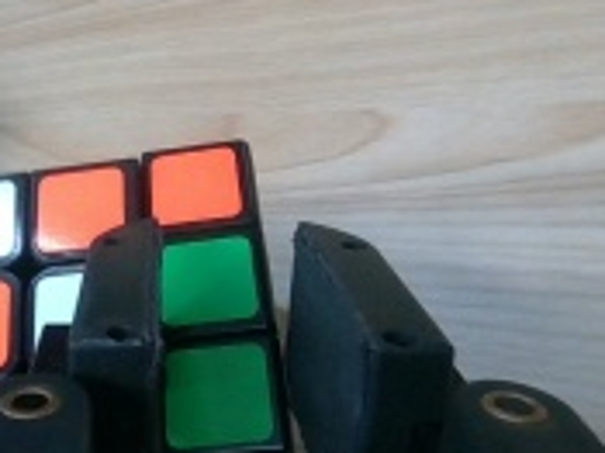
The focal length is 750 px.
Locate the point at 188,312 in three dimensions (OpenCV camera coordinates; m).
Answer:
(-0.015, 0.011, 0.094)

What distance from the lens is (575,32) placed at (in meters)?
0.178

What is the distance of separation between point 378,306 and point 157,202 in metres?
0.042

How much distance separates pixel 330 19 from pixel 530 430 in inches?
6.20

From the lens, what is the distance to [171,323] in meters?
0.093

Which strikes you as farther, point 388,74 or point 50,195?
point 388,74

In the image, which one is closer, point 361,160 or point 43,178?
point 43,178

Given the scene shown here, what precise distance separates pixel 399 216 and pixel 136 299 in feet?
0.329

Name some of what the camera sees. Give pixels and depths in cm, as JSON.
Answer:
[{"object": "colour-stickered puzzle cube", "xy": [70, 209], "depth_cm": 11.2}]

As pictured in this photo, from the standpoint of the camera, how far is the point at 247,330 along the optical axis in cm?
9.3

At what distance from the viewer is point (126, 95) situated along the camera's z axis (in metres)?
0.231

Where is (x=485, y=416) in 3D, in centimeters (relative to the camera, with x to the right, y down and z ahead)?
(1.6, 1.8, 7.4)

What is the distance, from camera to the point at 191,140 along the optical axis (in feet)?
0.685

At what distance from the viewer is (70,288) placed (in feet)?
0.325

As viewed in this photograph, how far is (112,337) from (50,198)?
1.94 inches

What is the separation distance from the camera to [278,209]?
0.185m

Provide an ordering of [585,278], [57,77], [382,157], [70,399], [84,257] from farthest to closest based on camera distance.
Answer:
[57,77] → [382,157] → [585,278] → [84,257] → [70,399]

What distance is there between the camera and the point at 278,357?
9.2cm
